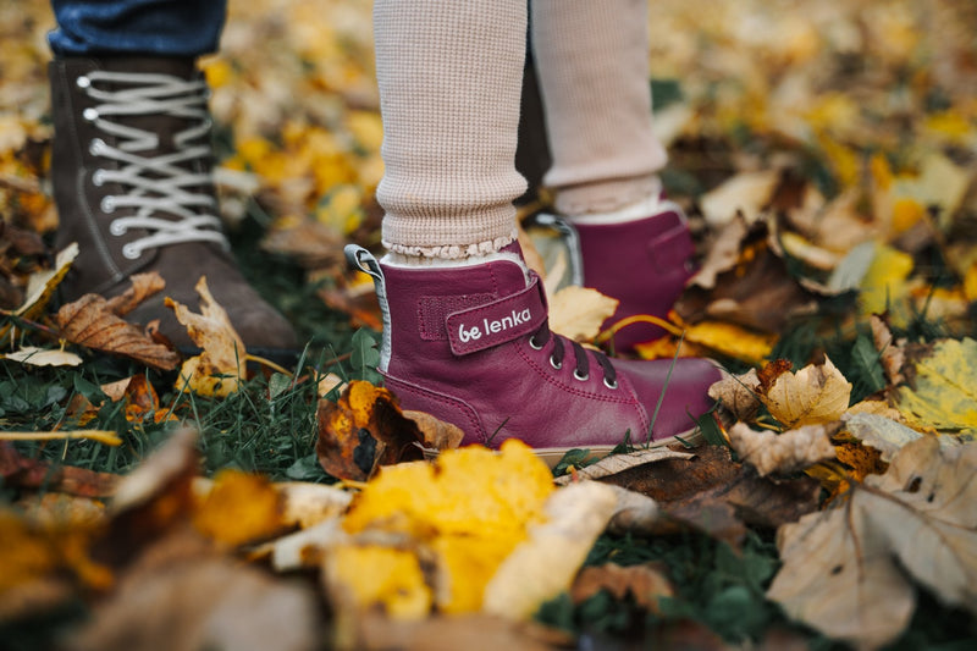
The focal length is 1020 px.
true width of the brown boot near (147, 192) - 0.10 meters
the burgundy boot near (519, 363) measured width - 0.08 meters
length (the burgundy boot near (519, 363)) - 0.19 meters
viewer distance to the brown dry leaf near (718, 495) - 0.44 meters
